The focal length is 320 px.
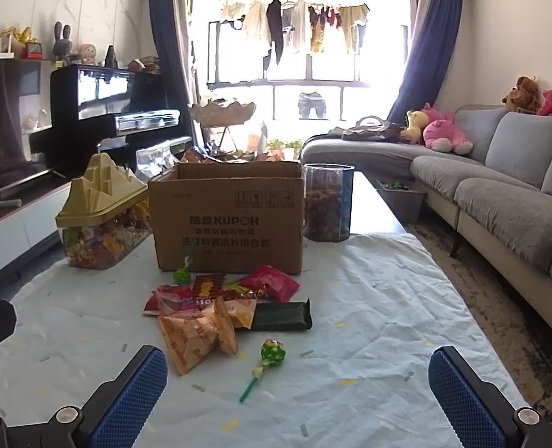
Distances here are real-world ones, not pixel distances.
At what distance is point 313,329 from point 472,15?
343.4 centimetres

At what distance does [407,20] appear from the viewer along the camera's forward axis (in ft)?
9.146

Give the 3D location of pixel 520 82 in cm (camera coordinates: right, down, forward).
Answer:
(170.0, -107.0, 161.6)

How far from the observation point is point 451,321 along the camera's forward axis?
354mm

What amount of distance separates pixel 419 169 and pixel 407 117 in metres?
1.034

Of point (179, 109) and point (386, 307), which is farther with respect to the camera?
point (179, 109)

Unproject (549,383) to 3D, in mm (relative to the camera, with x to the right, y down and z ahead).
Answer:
(814, 457, 595)

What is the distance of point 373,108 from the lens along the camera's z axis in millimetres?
3940

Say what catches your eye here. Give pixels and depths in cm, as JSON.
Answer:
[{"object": "snack packets", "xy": [221, 310], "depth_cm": 34.3}, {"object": "cardboard box", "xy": [228, 221], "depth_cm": 45.9}, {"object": "orange packet", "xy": [197, 337], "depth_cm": 30.3}, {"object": "lollipop", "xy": [270, 354], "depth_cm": 29.8}]

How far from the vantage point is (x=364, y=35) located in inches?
125.27

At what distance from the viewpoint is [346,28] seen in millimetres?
3099

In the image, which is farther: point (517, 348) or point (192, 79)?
point (192, 79)

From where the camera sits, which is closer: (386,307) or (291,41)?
(386,307)

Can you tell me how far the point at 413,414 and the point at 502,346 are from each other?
85.9 centimetres

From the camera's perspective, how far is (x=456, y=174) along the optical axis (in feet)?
4.578

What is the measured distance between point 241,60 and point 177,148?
7.461 feet

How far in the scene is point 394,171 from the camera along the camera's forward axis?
6.613ft

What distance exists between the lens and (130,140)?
2237mm
